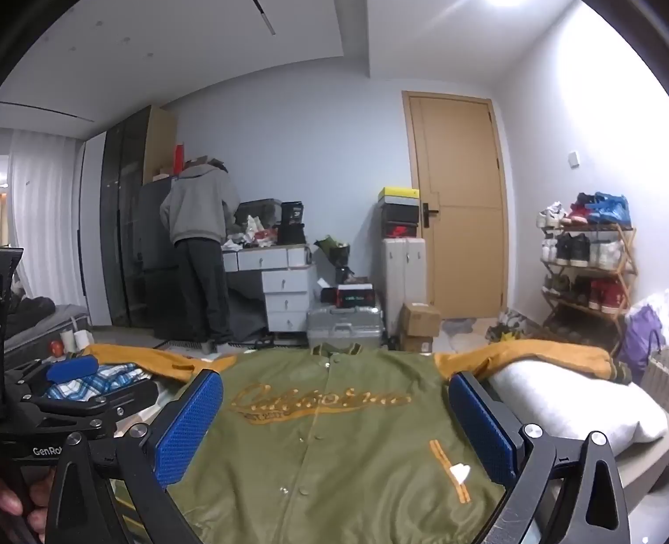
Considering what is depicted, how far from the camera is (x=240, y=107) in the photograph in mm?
2017

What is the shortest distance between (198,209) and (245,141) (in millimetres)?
1027

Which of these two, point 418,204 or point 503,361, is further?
point 418,204

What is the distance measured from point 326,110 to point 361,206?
34.86 inches

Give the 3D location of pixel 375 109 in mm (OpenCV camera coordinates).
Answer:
(333, -1346, 1950)

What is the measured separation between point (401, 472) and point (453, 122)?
2410 millimetres

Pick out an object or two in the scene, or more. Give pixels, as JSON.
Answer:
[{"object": "white pillow", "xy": [580, 404]}]

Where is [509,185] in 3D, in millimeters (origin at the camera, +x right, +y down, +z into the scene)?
(1462, -751, 1873)

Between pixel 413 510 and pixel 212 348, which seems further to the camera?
pixel 212 348

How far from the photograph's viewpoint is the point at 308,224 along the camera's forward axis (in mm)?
2103

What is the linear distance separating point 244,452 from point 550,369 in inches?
18.45

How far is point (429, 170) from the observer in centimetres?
196.8

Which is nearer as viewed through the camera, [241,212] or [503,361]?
[503,361]

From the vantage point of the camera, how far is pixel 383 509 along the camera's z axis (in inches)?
8.47

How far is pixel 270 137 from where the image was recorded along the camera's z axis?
6.688 ft

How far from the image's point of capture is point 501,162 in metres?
1.870

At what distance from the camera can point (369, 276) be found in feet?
6.886

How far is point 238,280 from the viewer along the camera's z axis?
2056 millimetres
